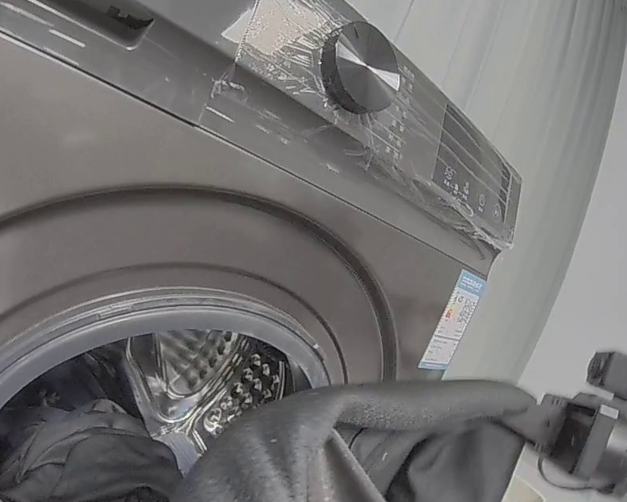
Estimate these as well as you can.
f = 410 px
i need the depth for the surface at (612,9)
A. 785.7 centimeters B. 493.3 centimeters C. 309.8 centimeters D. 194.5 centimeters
D. 194.5 centimeters
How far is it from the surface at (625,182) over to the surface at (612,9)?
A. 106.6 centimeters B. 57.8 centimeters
A. 106.6 centimeters
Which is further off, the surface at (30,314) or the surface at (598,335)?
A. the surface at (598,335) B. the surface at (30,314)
A. the surface at (598,335)
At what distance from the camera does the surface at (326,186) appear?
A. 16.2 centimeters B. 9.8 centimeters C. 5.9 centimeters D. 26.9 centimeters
D. 26.9 centimeters
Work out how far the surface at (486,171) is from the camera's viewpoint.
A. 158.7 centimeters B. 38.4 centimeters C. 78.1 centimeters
B. 38.4 centimeters
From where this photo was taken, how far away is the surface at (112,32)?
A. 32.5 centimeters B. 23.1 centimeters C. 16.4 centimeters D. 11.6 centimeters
C. 16.4 centimeters
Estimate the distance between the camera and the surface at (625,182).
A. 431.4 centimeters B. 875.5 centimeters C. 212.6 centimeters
C. 212.6 centimeters
